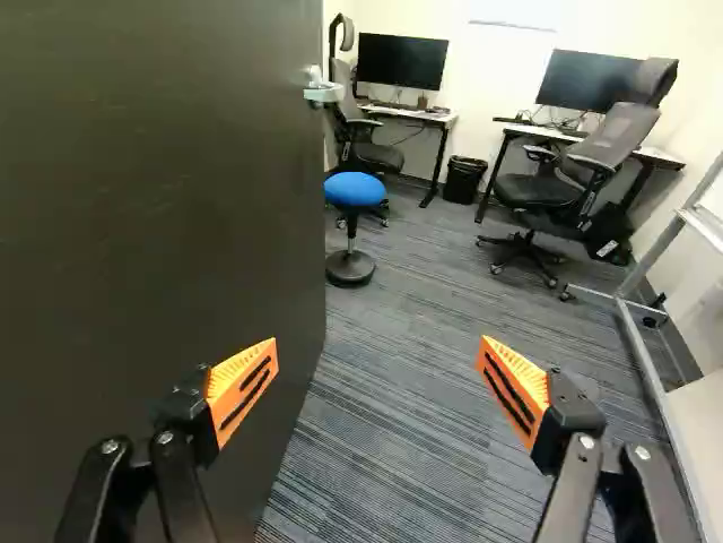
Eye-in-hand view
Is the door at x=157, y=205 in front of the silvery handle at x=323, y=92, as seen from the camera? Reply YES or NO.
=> YES.
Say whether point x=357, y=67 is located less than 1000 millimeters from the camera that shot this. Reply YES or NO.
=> NO.
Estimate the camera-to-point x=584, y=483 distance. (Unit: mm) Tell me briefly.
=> The z-distance from the camera to point x=584, y=483 is 87 millimeters.
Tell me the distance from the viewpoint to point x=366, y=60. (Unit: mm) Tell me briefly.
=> From where the picture was taken, point x=366, y=60 is about 2438 millimeters away.
